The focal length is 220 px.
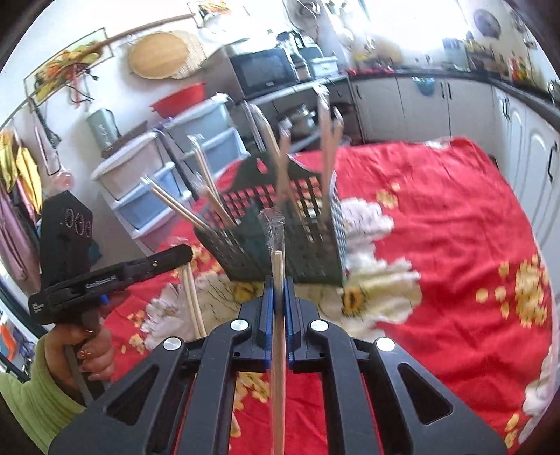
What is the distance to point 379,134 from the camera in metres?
1.66

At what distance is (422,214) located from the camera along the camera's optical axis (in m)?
0.27

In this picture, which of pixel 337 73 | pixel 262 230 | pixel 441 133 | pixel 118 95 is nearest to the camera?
pixel 262 230

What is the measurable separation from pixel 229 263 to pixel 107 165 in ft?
2.45

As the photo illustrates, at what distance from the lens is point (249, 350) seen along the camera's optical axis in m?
0.07

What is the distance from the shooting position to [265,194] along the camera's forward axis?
11.04 inches

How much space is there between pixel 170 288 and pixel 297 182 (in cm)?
27.8

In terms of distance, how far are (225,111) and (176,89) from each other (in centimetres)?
42.9

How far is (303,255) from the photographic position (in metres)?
0.23

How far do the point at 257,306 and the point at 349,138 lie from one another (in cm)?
170.8

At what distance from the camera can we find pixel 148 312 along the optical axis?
0.32 metres

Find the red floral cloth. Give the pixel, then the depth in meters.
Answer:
(455,228), 0.224 meters

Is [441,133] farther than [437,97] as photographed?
Yes

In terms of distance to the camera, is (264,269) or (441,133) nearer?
(264,269)

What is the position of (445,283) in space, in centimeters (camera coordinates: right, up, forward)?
(18.6, -5.9, 18.0)

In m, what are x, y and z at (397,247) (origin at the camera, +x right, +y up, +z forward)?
(0.157, -0.022, 0.251)

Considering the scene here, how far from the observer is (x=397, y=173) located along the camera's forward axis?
14.41 inches

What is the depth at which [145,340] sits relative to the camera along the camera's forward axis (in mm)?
274
